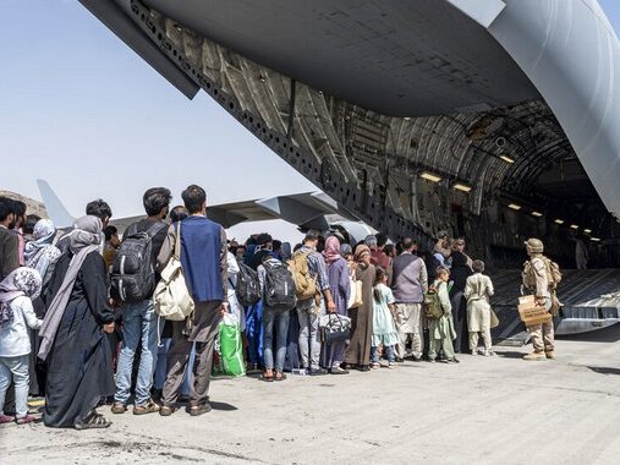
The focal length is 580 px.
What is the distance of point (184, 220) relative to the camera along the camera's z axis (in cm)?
478

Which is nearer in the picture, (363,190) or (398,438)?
(398,438)

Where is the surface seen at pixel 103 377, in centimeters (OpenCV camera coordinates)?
(-157, 110, 429)

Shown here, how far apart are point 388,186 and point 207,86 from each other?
619 cm

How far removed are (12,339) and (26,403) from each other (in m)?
0.51

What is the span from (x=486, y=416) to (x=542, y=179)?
19423 millimetres

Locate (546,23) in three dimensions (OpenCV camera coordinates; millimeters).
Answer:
(3287, -2910, 8199)

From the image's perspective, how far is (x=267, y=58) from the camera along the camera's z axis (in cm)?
1036

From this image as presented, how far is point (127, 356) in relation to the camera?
469cm

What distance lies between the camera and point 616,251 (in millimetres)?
25686

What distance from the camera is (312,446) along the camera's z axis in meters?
3.78

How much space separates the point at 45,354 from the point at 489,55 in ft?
27.8

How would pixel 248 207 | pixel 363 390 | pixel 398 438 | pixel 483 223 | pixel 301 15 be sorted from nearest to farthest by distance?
pixel 398 438 → pixel 363 390 → pixel 301 15 → pixel 483 223 → pixel 248 207

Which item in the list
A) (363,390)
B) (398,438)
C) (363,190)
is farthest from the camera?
(363,190)

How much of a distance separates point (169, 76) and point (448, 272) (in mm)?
5359

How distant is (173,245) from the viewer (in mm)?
4713

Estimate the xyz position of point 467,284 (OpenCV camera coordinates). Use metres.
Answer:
(2.54, 0.84, 9.41)

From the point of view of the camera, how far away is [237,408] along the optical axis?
4906 mm

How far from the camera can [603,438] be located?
4.18 m

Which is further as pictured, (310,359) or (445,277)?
(445,277)

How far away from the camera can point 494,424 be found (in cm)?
457

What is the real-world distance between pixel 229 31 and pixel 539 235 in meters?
18.3

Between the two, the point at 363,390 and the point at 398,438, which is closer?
the point at 398,438
